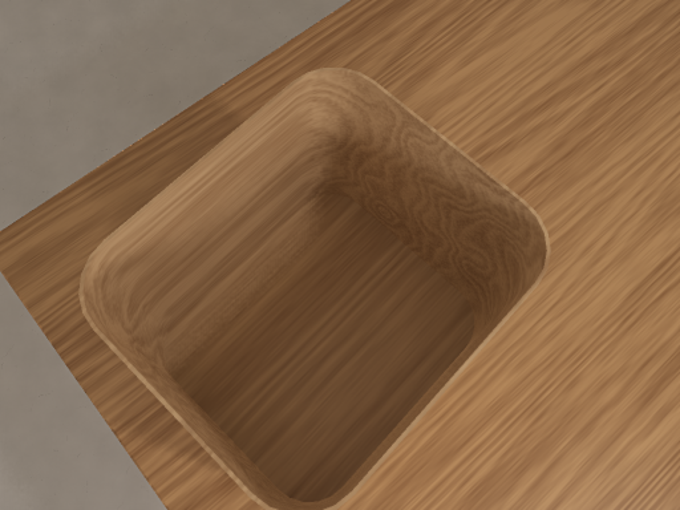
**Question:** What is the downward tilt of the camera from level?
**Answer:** 70 deg

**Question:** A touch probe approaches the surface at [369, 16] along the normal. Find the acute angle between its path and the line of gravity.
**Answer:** 0 deg

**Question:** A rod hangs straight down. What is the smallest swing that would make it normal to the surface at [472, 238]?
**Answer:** 90 deg

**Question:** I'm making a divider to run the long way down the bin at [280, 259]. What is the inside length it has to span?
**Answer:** 0.215 meters

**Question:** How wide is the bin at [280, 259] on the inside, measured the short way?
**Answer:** 0.187 meters

